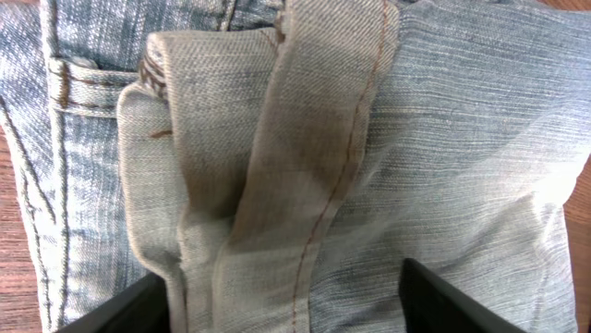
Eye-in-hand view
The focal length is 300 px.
The range from the camera to pixel <144, 283> is 0.074 m.
Between pixel <473, 275> and pixel <18, 318>, the one more in the foreground is pixel <18, 318>.
The vector from pixel <174, 234> to pixel <473, 275> has a length of 0.133 m.
Pixel <138, 247> has a depth from the camera of 0.078 m.
From the lens, pixel <174, 234> is about 0.079 m away.
The camera is separated from pixel <181, 280> by 0.082 m.
